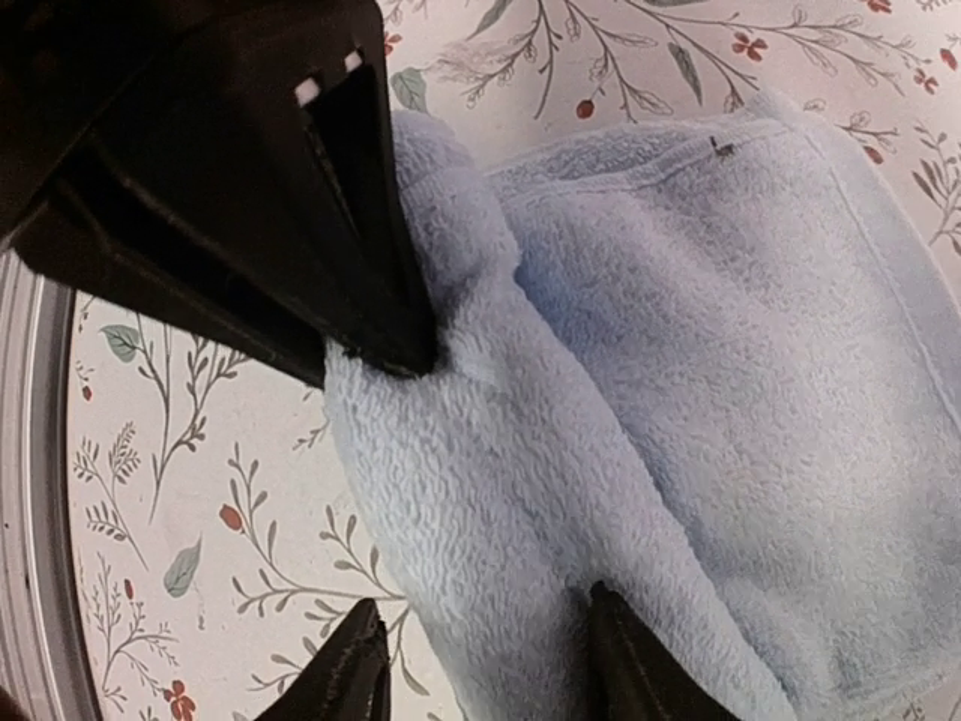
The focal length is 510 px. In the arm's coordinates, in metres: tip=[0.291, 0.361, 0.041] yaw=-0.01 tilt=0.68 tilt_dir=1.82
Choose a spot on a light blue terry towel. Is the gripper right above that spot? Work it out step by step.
Light blue terry towel: at (688, 404)
Spot straight below the gripper: (489, 618)
Gap right in the image ≈ 0.045 m
Gap up in the image ≈ 0.043 m
Image right, in the arm's axes = (cos(yaw), sin(yaw)) = (cos(-0.01), sin(-0.01)) = (1.000, -0.010)
Image up, in the arm's axes = (-sin(yaw), cos(yaw)) = (0.010, 1.000)
Move = gap right × image right + gap up × image up = 0.045 × (1.000, -0.010) + 0.043 × (0.010, 1.000) = (0.045, 0.043) m
Goal = tip + move = (0.291, 0.361) + (0.045, 0.043) = (0.336, 0.404) m
Length of the move = √(0.045² + 0.043²) = 0.062 m
Lined up (within 0.02 m)? 0.062 ≥ 0.02, so no
